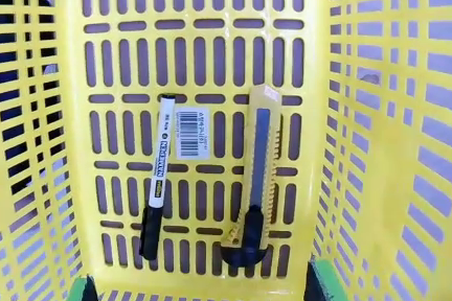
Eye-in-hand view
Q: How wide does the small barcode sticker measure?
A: 0.025 m
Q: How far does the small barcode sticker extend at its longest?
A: 0.040 m
